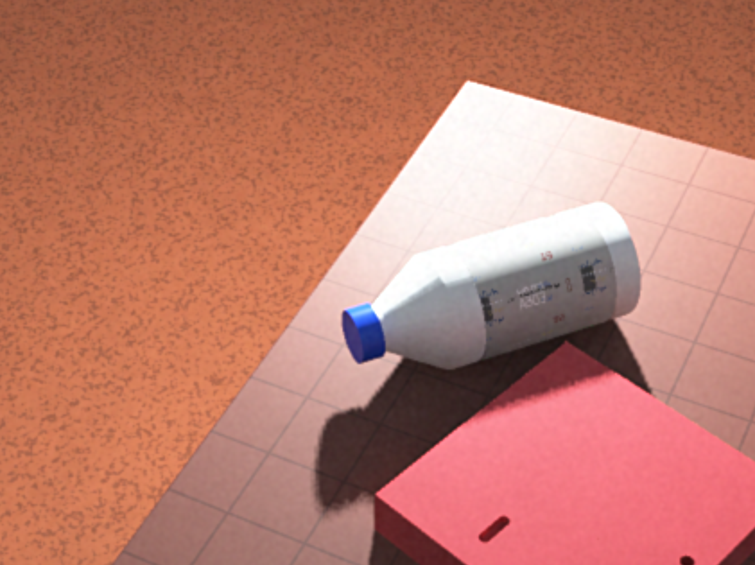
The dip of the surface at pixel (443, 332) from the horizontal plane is 71°.
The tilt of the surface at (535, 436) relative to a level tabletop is 0°.
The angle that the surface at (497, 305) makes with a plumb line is 36°.
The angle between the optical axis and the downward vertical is 47°.
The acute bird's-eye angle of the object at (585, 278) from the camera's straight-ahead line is 66°.
